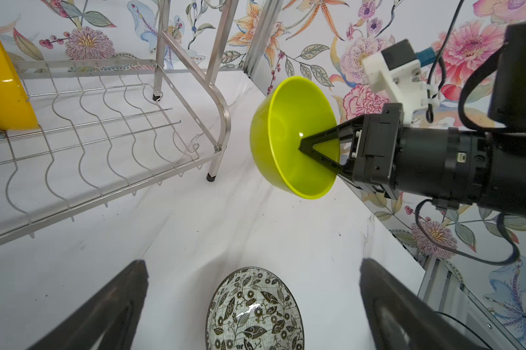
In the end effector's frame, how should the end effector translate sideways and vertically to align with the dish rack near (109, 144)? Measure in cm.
24.9 to the left, 8.0 down
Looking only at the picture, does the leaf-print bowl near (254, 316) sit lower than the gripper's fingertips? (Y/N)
Y.
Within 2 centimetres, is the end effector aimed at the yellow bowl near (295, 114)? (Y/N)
N.
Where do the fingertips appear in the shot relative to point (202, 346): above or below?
Above.
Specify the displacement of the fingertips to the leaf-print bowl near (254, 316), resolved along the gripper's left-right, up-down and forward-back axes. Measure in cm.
0.2 to the right, 23.0 down, 10.7 forward
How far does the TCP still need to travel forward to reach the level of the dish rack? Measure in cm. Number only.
29.1
